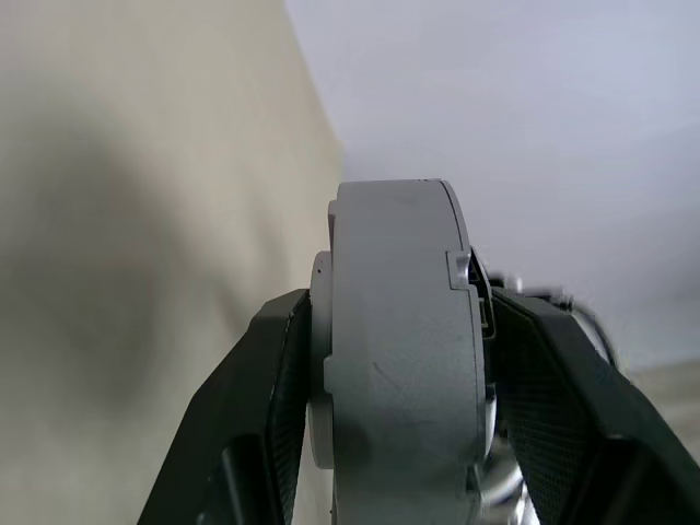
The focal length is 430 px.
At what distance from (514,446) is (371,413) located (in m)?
0.034

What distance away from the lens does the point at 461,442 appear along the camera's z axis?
0.241 ft

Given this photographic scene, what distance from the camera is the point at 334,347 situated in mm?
77

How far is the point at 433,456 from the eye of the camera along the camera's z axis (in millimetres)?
74

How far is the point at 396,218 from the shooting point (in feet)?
0.317

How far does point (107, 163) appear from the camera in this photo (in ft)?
0.579

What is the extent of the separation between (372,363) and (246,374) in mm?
22

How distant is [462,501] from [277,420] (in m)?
0.039

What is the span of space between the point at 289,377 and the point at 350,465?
0.019m

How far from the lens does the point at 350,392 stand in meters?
0.075

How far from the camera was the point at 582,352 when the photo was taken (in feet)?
0.224

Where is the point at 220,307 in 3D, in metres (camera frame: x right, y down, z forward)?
(-0.071, 0.024, 0.237)

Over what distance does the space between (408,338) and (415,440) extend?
0.68 inches

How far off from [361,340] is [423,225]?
0.101 ft

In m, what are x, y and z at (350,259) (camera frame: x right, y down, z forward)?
(0.000, -0.001, 0.089)

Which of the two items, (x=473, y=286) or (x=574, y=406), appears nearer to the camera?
(x=574, y=406)

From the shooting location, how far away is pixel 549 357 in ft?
0.224

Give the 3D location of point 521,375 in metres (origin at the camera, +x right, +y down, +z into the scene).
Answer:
(0.032, 0.021, 0.080)

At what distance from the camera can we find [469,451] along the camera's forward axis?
0.074 metres

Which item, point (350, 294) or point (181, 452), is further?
point (350, 294)
